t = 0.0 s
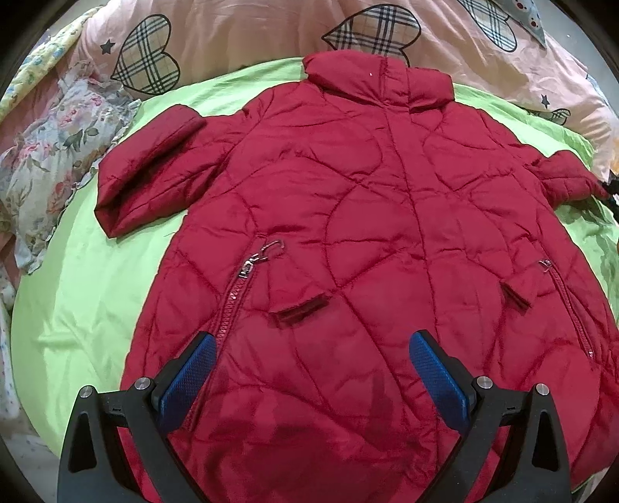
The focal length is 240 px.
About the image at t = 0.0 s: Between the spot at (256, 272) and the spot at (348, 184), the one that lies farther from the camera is the spot at (348, 184).
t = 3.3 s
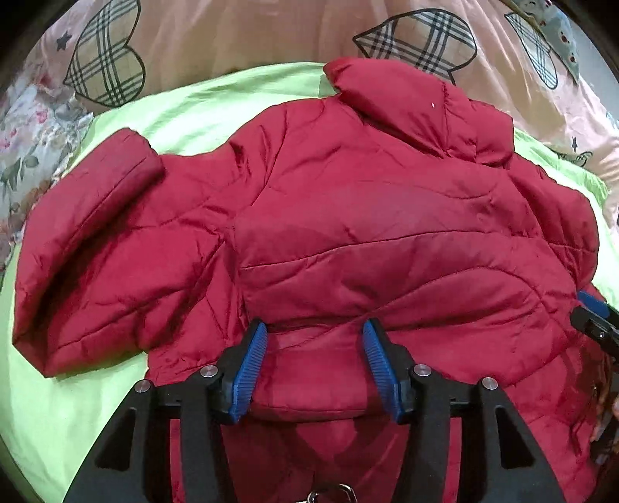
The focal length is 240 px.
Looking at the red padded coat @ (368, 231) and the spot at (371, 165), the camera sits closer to the red padded coat @ (368, 231).
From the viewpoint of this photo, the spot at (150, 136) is 21.4 cm away.
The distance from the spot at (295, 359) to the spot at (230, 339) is 3.5 cm.
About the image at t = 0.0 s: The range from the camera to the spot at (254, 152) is 28.3 cm.
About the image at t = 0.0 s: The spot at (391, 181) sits 26.3 cm from the camera.
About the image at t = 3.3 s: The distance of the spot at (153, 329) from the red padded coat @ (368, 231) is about 12.4 cm.
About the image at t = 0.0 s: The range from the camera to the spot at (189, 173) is 27.7 cm.
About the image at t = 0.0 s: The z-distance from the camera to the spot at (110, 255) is 26.1 cm.
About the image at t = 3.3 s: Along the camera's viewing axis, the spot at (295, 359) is 10.7 cm out.
